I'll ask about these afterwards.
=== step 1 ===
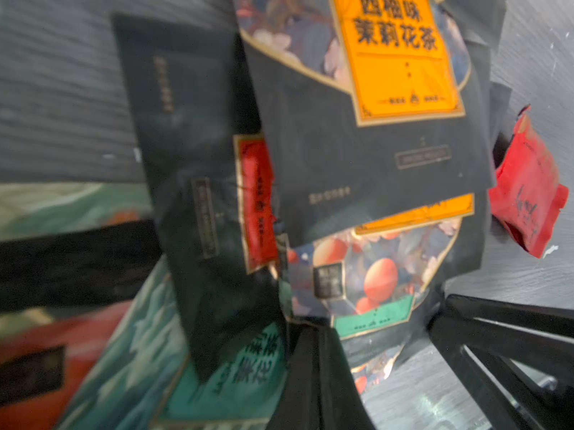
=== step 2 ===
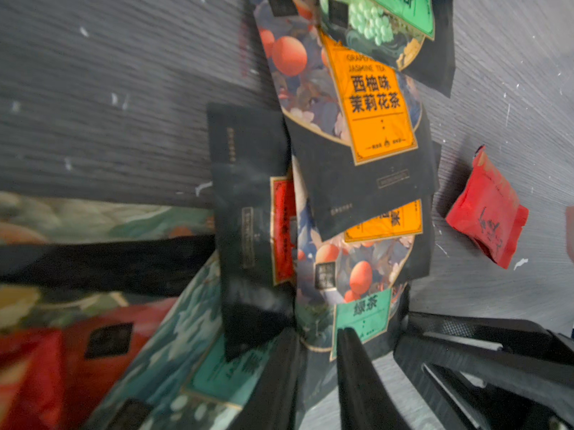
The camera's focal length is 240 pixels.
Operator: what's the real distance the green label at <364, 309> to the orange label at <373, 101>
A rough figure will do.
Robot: The distance separating the green label at <364, 309> and the orange label at <373, 101> is roughly 83 mm.
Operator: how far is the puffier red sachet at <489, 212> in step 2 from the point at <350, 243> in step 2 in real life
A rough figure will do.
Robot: The point at <350, 243> in step 2 and the puffier red sachet at <489, 212> in step 2 are 142 mm apart.
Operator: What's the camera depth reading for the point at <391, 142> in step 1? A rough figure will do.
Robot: The depth of the point at <391, 142> in step 1 is 66 mm.
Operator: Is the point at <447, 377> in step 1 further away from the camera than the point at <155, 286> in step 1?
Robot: Yes
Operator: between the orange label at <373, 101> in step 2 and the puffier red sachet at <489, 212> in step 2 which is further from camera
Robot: From the camera's viewpoint, the farther of the orange label at <373, 101> in step 2 and the puffier red sachet at <489, 212> in step 2 is the puffier red sachet.
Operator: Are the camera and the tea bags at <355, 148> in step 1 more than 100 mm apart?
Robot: No
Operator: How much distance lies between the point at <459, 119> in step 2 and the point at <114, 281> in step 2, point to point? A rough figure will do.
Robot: The Euclidean distance from the point at <459, 119> in step 2 to the point at <114, 281> in step 2 measures 198 mm.
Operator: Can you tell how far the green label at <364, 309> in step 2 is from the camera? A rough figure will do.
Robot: The scene depth at the green label at <364, 309> in step 2 is 105 mm.
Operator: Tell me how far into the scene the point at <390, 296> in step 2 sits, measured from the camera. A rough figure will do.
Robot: The distance from the camera to the point at <390, 296> in step 2 is 112 mm.
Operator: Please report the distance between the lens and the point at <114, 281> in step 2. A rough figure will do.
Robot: The image puts the point at <114, 281> in step 2 at a depth of 79 mm.
